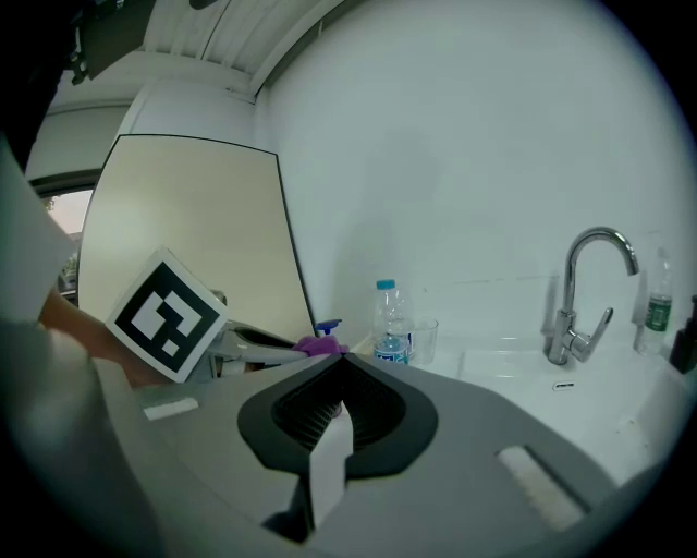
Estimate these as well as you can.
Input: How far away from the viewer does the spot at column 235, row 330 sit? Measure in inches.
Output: 6.3in
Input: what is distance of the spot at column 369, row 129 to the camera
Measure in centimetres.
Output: 45.7cm
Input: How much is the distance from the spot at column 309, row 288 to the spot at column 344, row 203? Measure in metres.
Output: 0.408m
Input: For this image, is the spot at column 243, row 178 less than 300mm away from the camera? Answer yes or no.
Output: no
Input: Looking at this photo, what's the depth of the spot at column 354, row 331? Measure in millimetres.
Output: 608mm
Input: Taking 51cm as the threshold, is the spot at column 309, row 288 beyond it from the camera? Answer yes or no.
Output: yes
